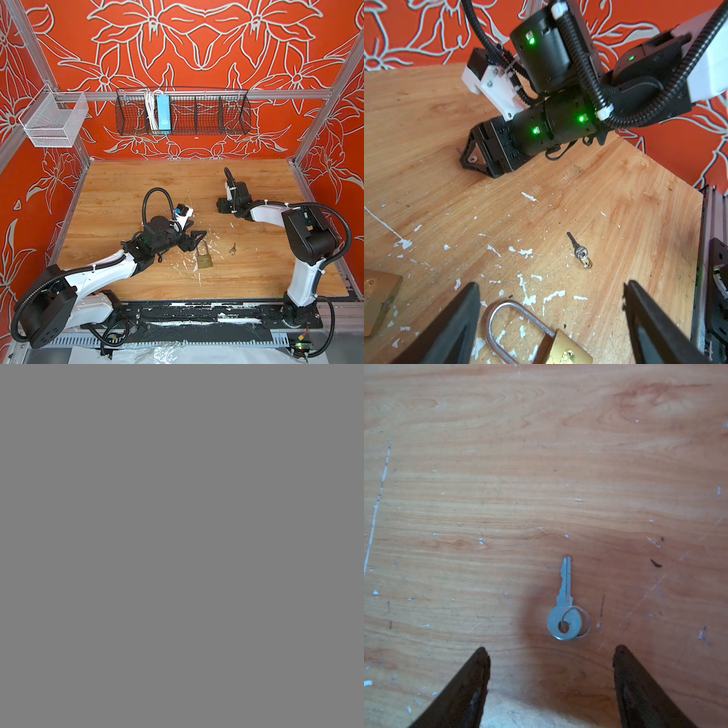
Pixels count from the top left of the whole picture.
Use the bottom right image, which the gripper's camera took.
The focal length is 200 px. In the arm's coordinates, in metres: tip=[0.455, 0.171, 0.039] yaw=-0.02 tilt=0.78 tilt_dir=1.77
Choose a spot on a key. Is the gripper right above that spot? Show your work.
Key: pixel (565, 609)
Spot straight below the gripper: (557, 647)
Offset right in the image ≈ 0.006 m
Offset up in the image ≈ 0.018 m
Image right, in the arm's axes = (cos(yaw), sin(yaw)) = (cos(-0.02), sin(-0.02)) = (1.000, -0.020)
Image up, in the arm's axes = (-sin(yaw), cos(yaw)) = (0.020, 1.000)
Move = offset right × image right + offset up × image up = 0.006 × (1.000, -0.020) + 0.018 × (0.020, 1.000) = (0.006, 0.018) m
Target = tip + move = (0.455, 0.171) + (0.006, 0.018) = (0.461, 0.189) m
Length of the move = √(0.006² + 0.018²) = 0.019 m
Lined up (within 0.02 m)? 0.019 < 0.02, so yes
